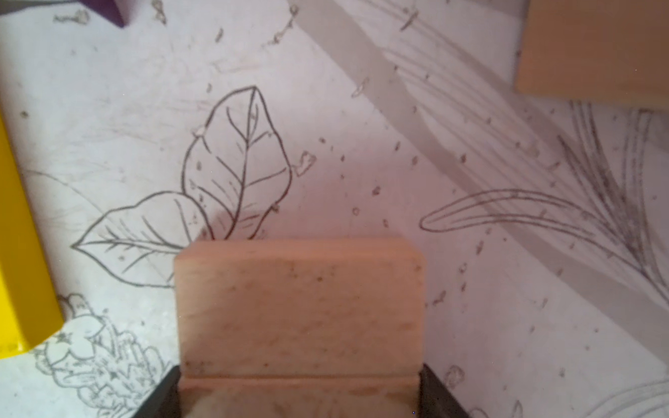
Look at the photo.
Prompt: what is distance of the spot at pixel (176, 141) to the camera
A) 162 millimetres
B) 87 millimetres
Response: B) 87 millimetres

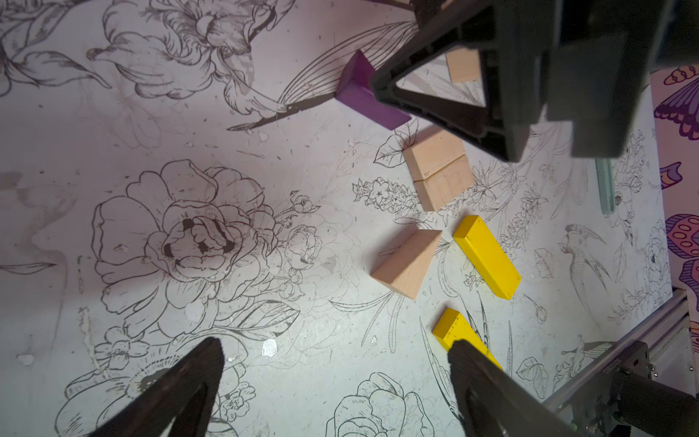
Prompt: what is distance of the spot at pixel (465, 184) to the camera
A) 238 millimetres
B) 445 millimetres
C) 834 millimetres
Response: A) 238 millimetres

